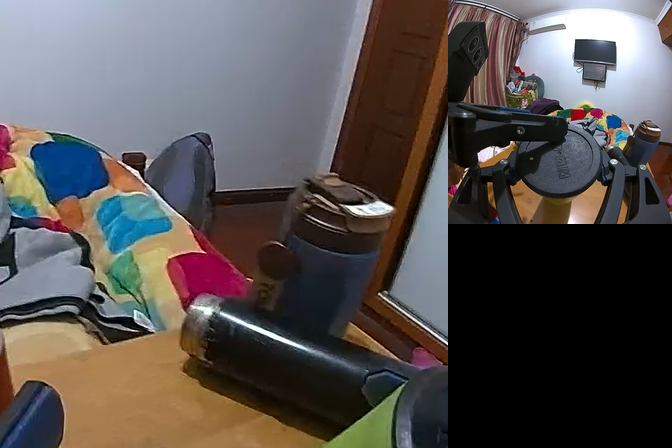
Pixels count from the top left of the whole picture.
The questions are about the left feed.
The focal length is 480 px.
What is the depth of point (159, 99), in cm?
199.7
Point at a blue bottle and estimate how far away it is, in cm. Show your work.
Location: (331, 255)
Endpoints: (278, 233), (370, 280)
Apparent size = √((370 − 278)² + (280 − 233)²) = 103 px
Actual size ≈ 8.4 cm
Depth = focal length × actual size ÷ apparent size = 480 × 8.4 ÷ 103 = 39.1 cm
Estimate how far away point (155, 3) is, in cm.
175.8
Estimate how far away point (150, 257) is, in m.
0.787
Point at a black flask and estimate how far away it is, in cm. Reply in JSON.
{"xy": [288, 371], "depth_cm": 34.4}
